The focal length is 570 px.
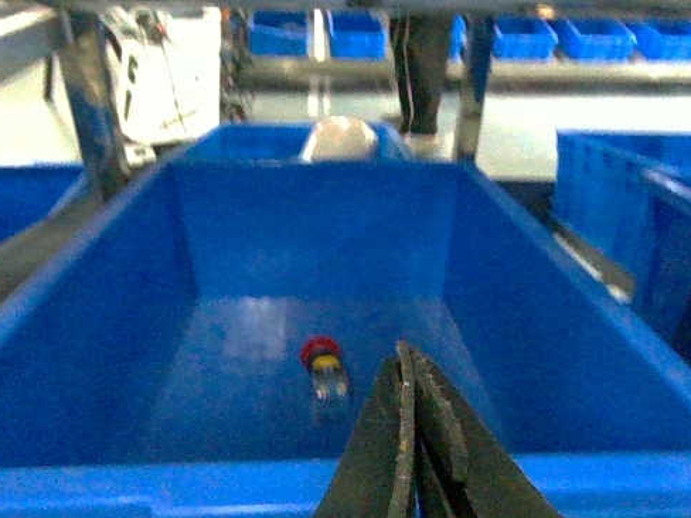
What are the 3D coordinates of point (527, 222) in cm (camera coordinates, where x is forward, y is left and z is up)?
(46.7, -14.9, 3.0)

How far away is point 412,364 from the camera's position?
93 mm

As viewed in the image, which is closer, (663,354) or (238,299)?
(663,354)

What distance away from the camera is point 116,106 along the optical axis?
1013mm

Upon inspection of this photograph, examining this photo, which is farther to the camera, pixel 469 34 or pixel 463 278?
pixel 469 34

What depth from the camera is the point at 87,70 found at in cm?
95.9

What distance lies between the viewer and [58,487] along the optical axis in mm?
205

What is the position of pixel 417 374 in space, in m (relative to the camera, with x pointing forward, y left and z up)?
(0.091, -0.011, -0.018)

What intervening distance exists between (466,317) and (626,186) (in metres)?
0.397

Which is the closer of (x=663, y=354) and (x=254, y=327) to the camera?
(x=663, y=354)

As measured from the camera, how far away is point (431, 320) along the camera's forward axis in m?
0.660

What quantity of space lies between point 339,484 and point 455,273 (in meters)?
0.599

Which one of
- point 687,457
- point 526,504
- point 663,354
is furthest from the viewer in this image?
point 663,354

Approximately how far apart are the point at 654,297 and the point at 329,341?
0.389 meters

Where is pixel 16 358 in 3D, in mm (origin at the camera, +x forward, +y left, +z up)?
(311, 178, -54)

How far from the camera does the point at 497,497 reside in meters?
0.068

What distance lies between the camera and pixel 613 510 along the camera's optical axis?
0.210m

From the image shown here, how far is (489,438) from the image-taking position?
0.077 meters

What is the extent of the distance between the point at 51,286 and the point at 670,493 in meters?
0.342

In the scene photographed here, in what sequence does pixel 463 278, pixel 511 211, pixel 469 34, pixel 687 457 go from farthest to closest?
pixel 469 34 → pixel 463 278 → pixel 511 211 → pixel 687 457

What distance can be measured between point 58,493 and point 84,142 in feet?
3.131

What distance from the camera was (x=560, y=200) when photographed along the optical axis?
108.3cm
